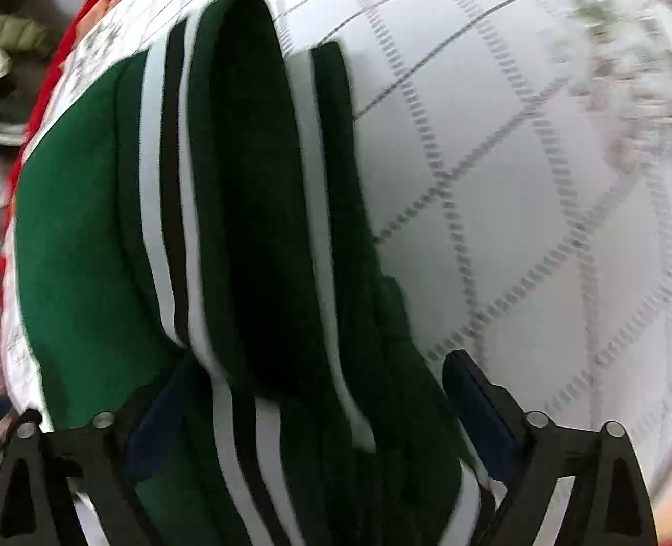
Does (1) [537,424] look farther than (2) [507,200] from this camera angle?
No

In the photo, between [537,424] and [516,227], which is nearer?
[537,424]

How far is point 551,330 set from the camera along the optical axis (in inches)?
3.95

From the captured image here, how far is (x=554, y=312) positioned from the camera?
0.10m

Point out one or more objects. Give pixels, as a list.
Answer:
- garment (241,203)

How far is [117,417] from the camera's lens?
0.06 metres

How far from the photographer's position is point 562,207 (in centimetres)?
9.7

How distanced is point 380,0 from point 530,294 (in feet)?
0.52

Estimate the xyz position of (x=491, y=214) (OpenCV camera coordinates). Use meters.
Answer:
(0.060, -0.022, 0.109)

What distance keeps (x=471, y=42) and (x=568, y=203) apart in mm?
83

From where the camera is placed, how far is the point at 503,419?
2.68 inches

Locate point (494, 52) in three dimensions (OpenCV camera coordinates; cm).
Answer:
(7.3, -9.8, 10.2)

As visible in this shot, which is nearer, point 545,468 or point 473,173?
point 545,468

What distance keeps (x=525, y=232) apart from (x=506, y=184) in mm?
20

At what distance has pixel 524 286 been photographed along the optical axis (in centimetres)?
10.5

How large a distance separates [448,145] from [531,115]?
0.04 m

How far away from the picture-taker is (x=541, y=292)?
10.2 centimetres

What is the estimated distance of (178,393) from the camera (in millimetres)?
82
